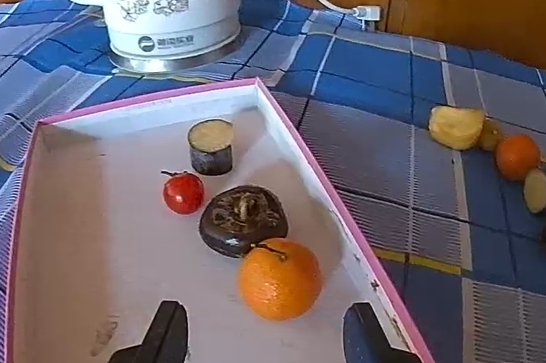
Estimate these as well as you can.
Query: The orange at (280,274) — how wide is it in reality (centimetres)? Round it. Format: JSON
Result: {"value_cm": 4}
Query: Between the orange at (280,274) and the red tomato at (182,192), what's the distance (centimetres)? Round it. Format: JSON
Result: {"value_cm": 9}
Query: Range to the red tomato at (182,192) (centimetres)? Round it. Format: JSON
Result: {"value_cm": 26}
